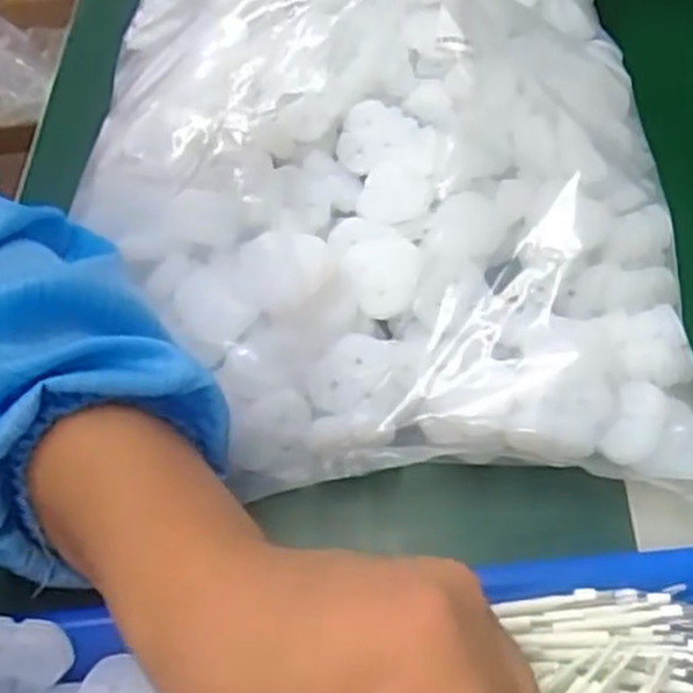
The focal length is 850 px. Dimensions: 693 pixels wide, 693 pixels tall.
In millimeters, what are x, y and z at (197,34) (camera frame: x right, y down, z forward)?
(-72, -155, 428)

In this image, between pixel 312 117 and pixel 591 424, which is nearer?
pixel 591 424

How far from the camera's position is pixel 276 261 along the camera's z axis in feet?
1.151

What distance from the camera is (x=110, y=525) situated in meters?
0.284

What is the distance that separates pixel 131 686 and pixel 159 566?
2.80 inches

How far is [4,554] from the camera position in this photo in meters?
0.308

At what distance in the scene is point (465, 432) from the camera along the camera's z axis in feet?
1.133

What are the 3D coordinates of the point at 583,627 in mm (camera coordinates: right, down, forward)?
(85, 100, 302)

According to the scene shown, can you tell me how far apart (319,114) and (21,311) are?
0.177 meters

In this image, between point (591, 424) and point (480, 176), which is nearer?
point (591, 424)

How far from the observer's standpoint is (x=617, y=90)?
40.9cm

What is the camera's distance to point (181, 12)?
0.448 metres

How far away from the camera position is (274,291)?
0.354 metres

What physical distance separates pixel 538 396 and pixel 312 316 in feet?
0.323

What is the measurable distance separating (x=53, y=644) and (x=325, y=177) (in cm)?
23.2

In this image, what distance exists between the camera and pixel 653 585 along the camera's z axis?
0.308 metres

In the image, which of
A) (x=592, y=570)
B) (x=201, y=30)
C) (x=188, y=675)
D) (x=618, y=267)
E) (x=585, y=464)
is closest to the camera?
(x=188, y=675)

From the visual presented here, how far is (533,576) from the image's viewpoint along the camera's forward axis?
0.312 m

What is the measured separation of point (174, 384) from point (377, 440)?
0.275ft

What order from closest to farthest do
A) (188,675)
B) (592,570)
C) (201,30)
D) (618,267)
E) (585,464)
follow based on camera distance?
(188,675)
(592,570)
(585,464)
(618,267)
(201,30)

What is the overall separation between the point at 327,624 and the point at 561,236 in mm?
188

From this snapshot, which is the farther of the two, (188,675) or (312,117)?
(312,117)

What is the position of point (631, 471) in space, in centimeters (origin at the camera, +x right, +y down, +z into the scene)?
(11.6, 5.0, 33.9)
